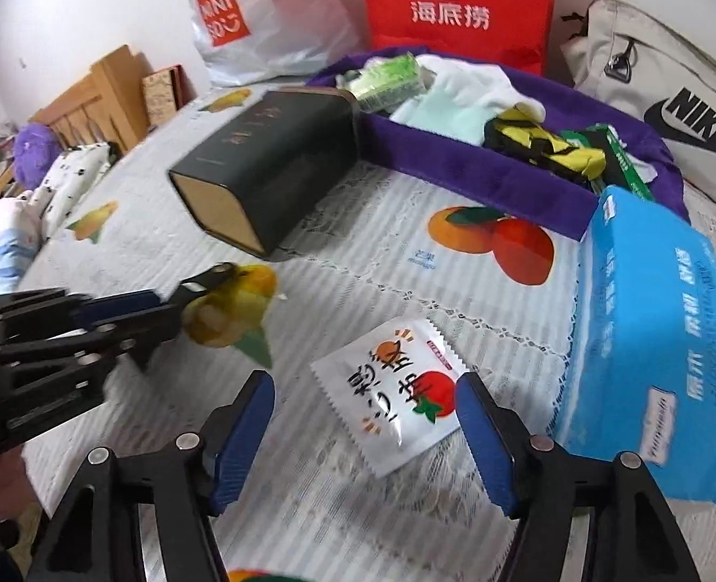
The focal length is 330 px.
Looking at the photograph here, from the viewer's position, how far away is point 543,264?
179mm

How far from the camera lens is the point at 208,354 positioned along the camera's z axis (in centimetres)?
17.0

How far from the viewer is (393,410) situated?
0.14 meters

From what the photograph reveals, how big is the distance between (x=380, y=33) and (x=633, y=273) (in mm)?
417

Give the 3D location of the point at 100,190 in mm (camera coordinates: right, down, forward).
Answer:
(-334, -130, 311)

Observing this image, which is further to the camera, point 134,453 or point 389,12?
point 389,12

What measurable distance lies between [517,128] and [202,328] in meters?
0.27

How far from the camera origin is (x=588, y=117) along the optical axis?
0.25 metres

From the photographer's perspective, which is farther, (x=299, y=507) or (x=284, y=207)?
(x=284, y=207)

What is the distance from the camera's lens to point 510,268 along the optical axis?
0.18 metres

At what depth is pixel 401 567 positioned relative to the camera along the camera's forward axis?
10.2cm

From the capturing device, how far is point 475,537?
105 millimetres

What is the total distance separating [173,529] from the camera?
4.3 cm

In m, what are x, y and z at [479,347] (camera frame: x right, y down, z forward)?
(0.062, 0.029, 0.157)

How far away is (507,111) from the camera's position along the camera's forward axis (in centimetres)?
21.1

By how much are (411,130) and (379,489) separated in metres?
0.22

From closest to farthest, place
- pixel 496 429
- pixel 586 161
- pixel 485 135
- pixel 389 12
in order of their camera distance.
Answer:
pixel 496 429 → pixel 586 161 → pixel 485 135 → pixel 389 12

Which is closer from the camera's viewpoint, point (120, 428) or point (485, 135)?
point (120, 428)

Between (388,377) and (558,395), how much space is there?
8.8 cm

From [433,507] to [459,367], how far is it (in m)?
0.07

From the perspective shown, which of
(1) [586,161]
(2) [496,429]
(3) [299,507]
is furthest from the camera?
(1) [586,161]

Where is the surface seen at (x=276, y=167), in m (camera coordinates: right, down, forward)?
(-0.046, -0.070, 0.173)

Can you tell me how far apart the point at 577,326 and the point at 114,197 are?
1.463 feet
